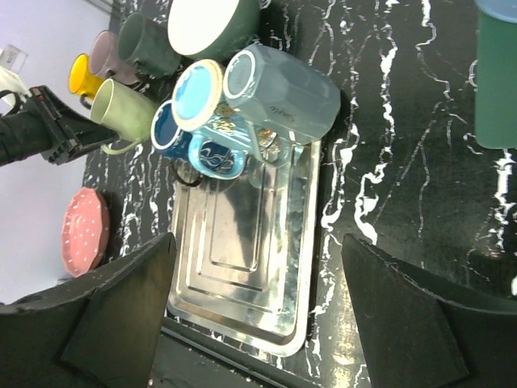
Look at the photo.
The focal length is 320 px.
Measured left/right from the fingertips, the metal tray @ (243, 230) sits 0.02 metres to the left.
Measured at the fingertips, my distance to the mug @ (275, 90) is 0.19 metres.
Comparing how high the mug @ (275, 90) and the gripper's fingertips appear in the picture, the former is higher.
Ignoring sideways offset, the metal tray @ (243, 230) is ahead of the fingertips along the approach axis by 0.16 metres.
